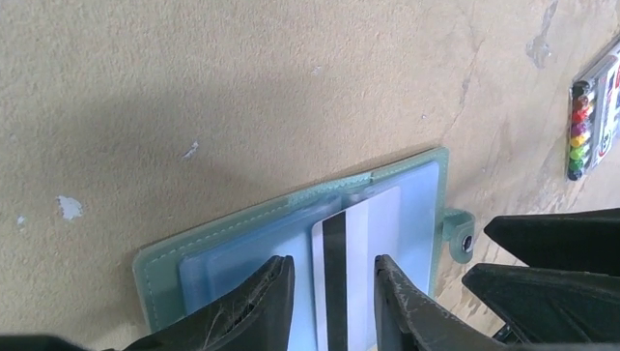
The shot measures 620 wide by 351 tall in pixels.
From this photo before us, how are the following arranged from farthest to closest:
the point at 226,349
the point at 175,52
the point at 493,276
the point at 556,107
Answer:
the point at 556,107
the point at 493,276
the point at 175,52
the point at 226,349

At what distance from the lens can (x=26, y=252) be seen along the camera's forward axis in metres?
0.117

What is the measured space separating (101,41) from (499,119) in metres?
0.219

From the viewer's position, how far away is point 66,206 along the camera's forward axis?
11.9cm

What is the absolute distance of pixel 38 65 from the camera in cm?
10.8

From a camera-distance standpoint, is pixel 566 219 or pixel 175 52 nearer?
pixel 175 52

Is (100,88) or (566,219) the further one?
(566,219)

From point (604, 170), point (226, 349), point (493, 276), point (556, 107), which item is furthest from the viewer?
point (604, 170)

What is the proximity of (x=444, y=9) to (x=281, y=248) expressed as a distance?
0.132 m

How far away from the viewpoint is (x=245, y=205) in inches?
6.08

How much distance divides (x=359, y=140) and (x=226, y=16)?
7.6cm

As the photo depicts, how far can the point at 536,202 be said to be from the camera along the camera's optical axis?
1.069ft

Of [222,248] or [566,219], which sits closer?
[222,248]

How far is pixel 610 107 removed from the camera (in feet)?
1.099

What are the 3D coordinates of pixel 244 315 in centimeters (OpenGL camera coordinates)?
(-1.4, -3.0, -9.0)

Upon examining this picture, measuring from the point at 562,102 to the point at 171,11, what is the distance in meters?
0.295

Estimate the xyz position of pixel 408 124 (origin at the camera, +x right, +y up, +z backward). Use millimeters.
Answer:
(48, 25, -197)

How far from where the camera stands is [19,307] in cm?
11.9

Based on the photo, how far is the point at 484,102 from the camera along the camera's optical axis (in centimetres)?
23.3

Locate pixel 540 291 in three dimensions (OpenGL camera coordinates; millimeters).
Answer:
(95, -48, -159)

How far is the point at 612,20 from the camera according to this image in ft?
1.051

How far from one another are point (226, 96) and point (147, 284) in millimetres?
65
